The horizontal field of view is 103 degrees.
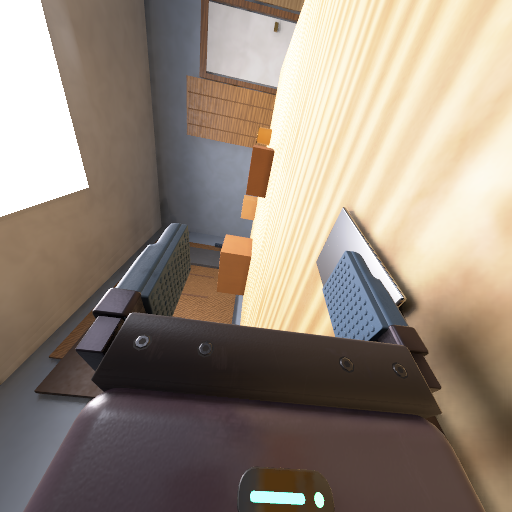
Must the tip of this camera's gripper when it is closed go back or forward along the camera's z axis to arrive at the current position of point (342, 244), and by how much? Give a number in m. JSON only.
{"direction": "forward", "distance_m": 0.081}

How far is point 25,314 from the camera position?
2.178m

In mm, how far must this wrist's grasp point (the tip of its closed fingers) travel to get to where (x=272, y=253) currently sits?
583

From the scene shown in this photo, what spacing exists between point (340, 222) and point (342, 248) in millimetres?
33

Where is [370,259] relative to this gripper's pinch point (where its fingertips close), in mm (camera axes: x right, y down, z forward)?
(88, 0, 32)

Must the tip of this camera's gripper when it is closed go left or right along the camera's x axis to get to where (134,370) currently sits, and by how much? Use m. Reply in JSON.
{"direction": "left", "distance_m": 0.036}

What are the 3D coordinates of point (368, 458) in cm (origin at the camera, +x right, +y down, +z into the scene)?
(2.6, 4.6, 4.6)

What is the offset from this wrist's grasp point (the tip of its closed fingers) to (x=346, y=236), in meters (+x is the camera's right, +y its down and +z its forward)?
(0.088, -0.023, 0.075)

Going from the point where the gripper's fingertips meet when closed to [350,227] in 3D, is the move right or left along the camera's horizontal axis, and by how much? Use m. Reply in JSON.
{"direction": "right", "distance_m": 0.090}

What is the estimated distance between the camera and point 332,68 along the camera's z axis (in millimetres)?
368

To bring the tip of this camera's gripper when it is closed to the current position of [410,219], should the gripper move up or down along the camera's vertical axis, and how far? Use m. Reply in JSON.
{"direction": "up", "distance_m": 0.028}

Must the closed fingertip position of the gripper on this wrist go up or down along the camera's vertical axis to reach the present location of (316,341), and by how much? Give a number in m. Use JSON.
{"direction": "down", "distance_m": 0.025}

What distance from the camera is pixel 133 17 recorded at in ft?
10.115

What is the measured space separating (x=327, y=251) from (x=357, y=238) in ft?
0.200

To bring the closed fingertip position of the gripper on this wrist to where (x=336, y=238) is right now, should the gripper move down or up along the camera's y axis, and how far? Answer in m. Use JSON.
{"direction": "up", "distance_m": 0.023}

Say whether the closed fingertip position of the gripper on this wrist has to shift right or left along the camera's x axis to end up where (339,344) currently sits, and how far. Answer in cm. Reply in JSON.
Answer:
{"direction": "right", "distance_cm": 2.3}

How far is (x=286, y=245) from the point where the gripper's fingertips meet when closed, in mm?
388

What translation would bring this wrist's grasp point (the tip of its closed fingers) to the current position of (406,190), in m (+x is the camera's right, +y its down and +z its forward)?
(0.106, -0.051, 0.016)

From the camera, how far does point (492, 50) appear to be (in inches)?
4.13

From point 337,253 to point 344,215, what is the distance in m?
0.042
